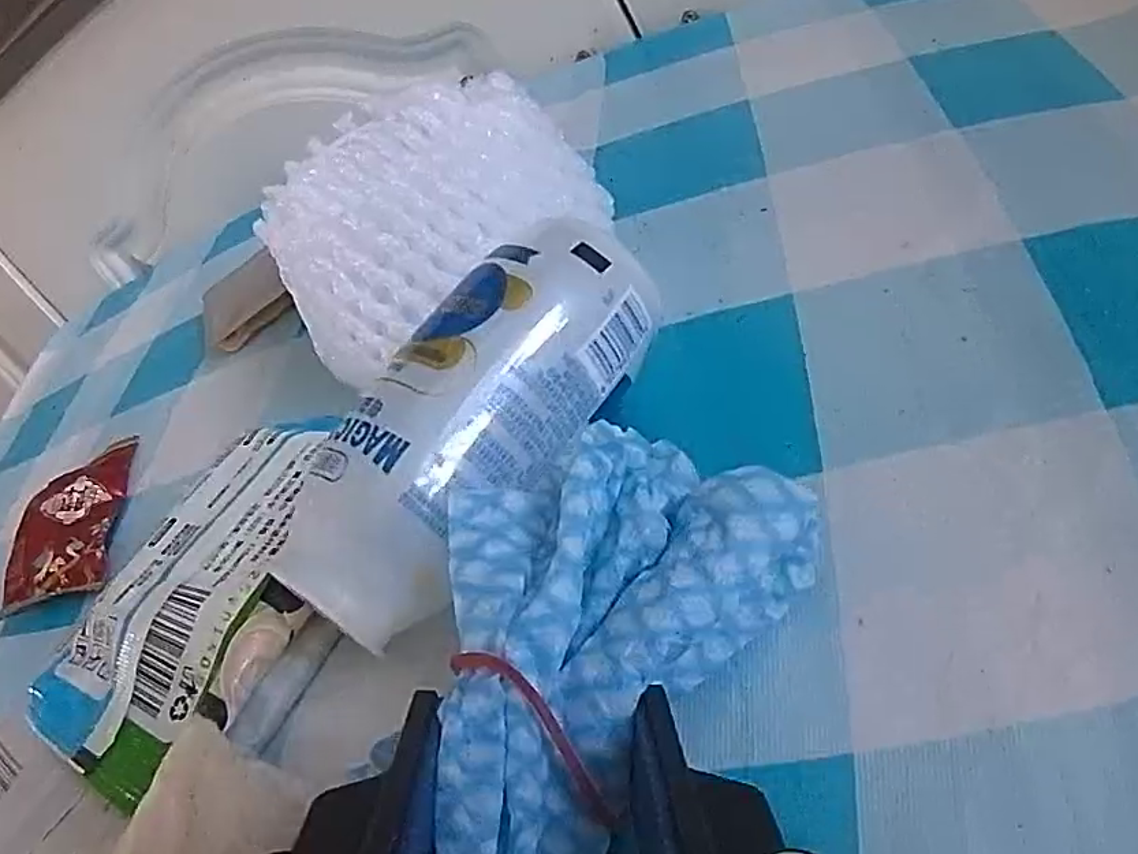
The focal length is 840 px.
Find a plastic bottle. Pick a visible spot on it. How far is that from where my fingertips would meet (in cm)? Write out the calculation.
Where the fingertips would meet: at (557, 738), depth: about 12.9 cm
Plastic bottle: at (493, 387), depth: about 15.2 cm
Ahead = object depth - fingertip depth = 15.2 - 12.9 = 2.3 cm
Right of the fingertips: about -1.1 cm
Down from the fingertips: about -5.8 cm
Total distance = sqrt(ahead^2 + right^2 + down^2) = sqrt(2.3^2 + (-1.1)^2 + (-5.8)^2) = 6.3 cm
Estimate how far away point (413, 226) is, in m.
0.188
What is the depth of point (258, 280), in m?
0.320
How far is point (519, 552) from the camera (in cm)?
13.6
